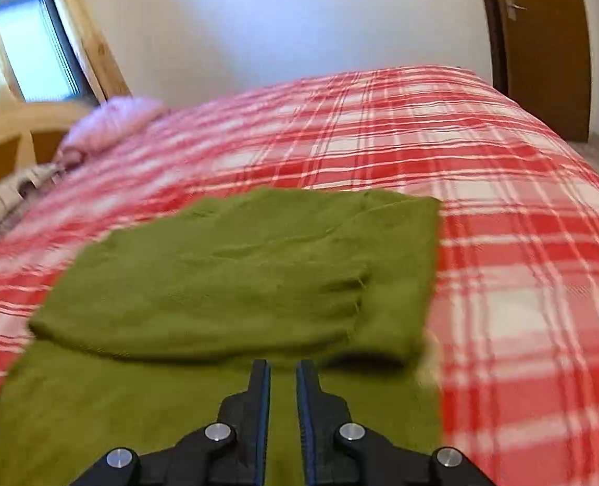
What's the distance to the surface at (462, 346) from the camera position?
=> 165 mm.
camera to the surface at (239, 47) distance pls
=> 1817 mm.
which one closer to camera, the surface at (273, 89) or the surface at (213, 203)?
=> The surface at (213, 203).
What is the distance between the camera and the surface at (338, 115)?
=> 604 mm.
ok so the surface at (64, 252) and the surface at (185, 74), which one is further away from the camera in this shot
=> The surface at (185, 74).
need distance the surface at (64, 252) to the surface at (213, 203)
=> 303 mm.
